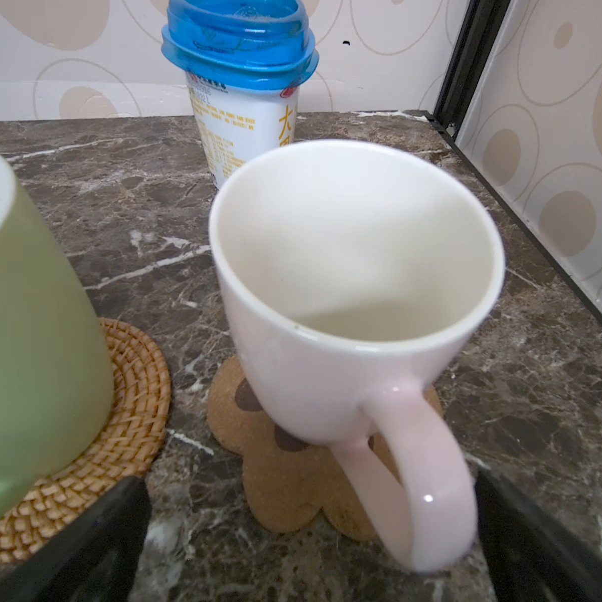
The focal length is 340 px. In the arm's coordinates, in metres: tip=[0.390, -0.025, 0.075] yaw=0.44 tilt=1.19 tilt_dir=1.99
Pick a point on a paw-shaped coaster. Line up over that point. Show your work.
Paw-shaped coaster: pixel (288, 489)
Where the gripper would land: (302, 533)
Gap right in the picture: about -0.006 m
Gap up in the picture: about 0.015 m
Picture right, in the arm's axes = (cos(yaw), sin(yaw)) = (cos(0.44), sin(0.44)) = (0.905, 0.426)
Picture up, in the arm's axes = (-sin(yaw), cos(yaw)) = (-0.426, 0.905)
Move = gap right * picture right + gap up * picture up = -0.006 * (0.905, 0.426) + 0.015 * (-0.426, 0.905) = (-0.012, 0.011) m
Target = tip + move = (0.390, -0.025) + (-0.012, 0.011) = (0.378, -0.014) m
Distance to move = sqrt((-0.012)^2 + 0.011^2) = 0.016 m
Lined up to begin with (within 0.02 m)? 0.016 < 0.02, so yes
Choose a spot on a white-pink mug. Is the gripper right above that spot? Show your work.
White-pink mug: pixel (300, 375)
Where the gripper would land: (302, 533)
Gap right in the picture: about -0.005 m
Gap up in the picture: about 0.018 m
Picture right, in the arm's axes = (cos(yaw), sin(yaw)) = (cos(0.44), sin(0.44)) = (0.905, 0.426)
Picture up, in the arm's axes = (-sin(yaw), cos(yaw)) = (-0.426, 0.905)
Move = gap right * picture right + gap up * picture up = -0.005 * (0.905, 0.426) + 0.018 * (-0.426, 0.905) = (-0.012, 0.014) m
Target = tip + move = (0.390, -0.025) + (-0.012, 0.014) = (0.378, -0.011) m
Distance to move = sqrt((-0.012)^2 + 0.014^2) = 0.018 m
Lined up (within 0.02 m)? 0.018 < 0.02, so yes
